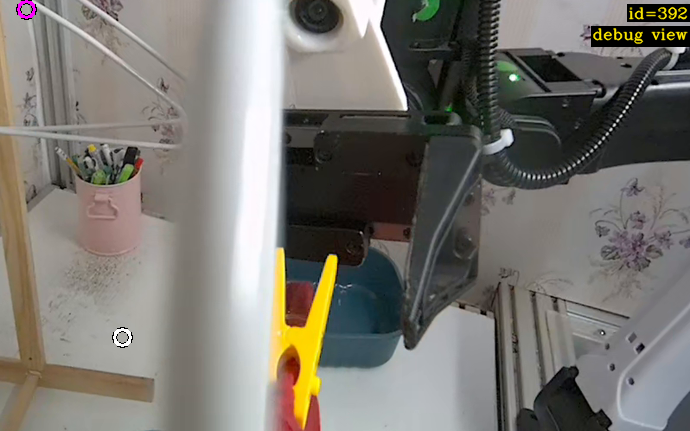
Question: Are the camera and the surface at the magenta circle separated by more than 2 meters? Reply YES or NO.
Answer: NO

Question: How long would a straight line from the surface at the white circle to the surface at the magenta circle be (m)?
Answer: My estimate is 0.479 meters.

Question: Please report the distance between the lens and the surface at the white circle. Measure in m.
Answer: It's about 0.695 meters away.

